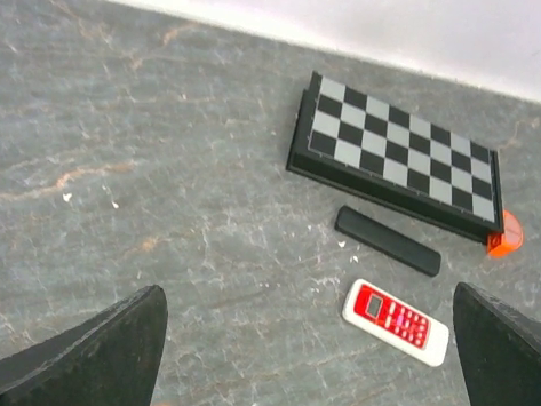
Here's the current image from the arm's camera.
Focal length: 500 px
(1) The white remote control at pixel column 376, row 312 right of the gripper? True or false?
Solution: true
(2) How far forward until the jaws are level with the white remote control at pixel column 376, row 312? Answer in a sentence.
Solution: In the pointing direction, the distance still to close between the jaws and the white remote control at pixel column 376, row 312 is 215 millimetres.
